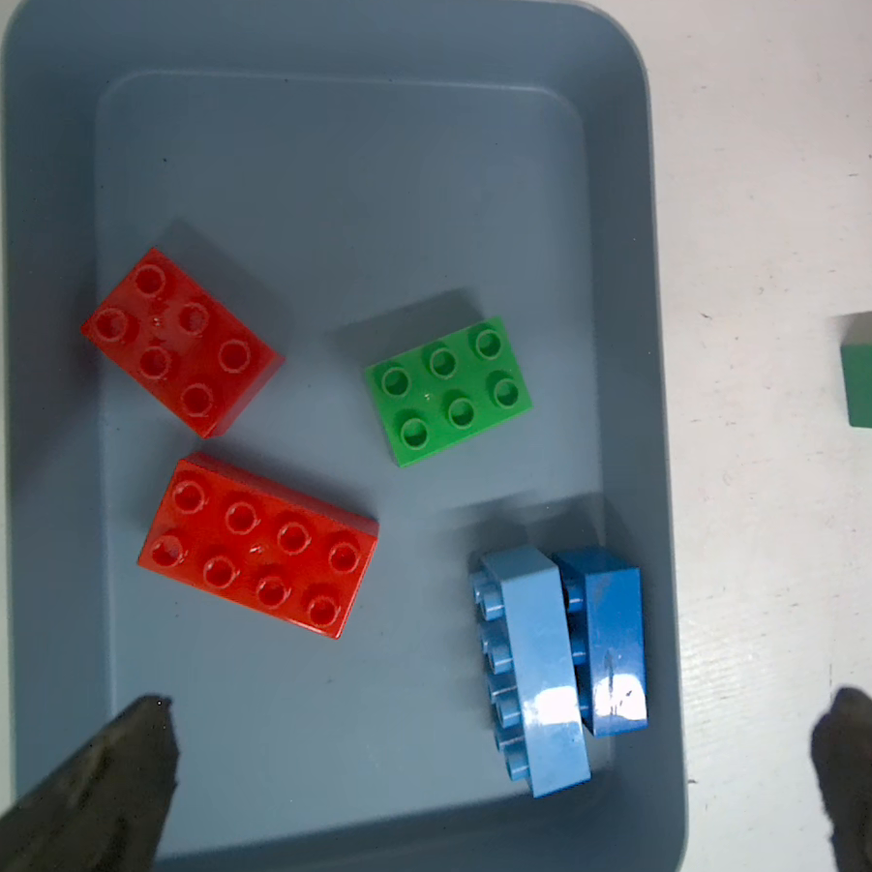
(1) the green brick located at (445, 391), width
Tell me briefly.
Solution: Edge to edge, the green brick located at (445, 391) spans 3.1 centimeters.
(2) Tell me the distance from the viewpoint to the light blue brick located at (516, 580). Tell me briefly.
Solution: The range from the camera to the light blue brick located at (516, 580) is 20.1 centimeters.
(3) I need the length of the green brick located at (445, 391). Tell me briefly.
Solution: The span of the green brick located at (445, 391) along its longest direction is 4.7 centimeters.
